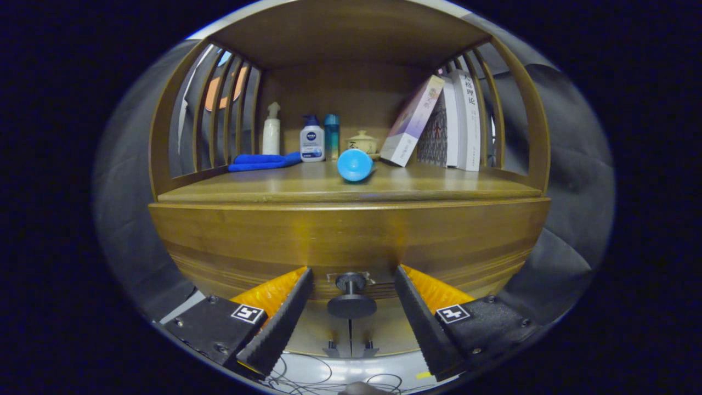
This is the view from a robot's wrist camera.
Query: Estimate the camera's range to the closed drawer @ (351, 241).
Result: Approximately 0.123 m
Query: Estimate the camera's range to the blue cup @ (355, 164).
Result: Approximately 0.151 m
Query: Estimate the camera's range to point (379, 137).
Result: Approximately 0.439 m
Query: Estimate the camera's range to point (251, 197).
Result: Approximately 0.120 m
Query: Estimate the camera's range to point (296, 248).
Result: Approximately 0.124 m
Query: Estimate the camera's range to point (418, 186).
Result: Approximately 0.140 m
